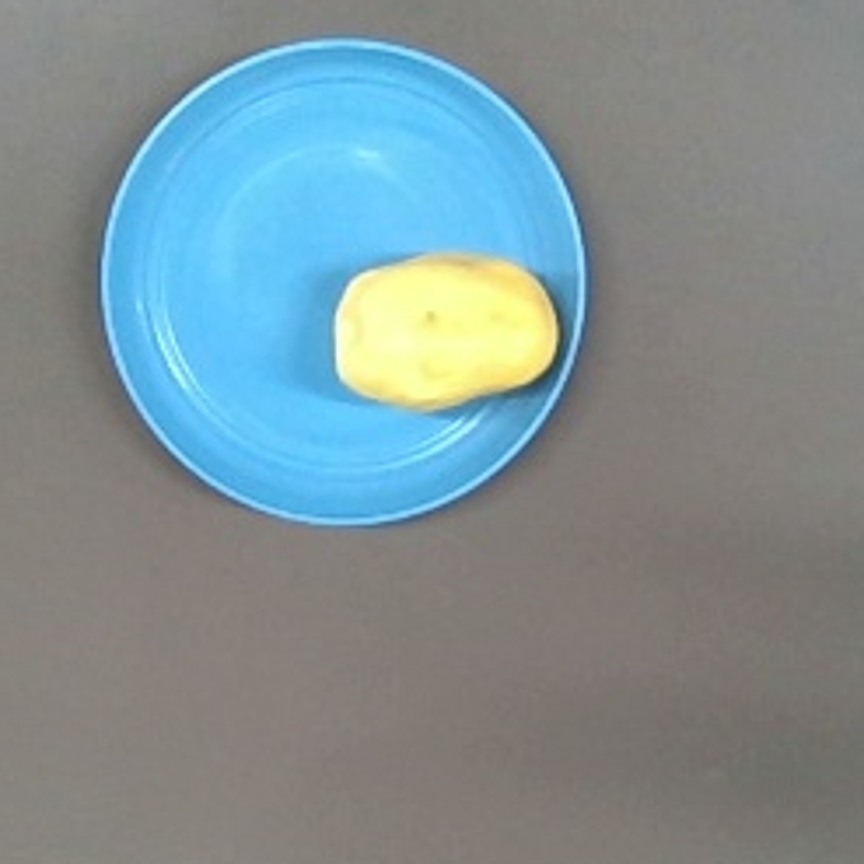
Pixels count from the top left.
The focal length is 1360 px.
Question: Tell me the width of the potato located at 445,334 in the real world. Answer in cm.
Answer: Looks like 6.0 cm.

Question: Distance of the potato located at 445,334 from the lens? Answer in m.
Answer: It's roughly 0.537 m from the lens.

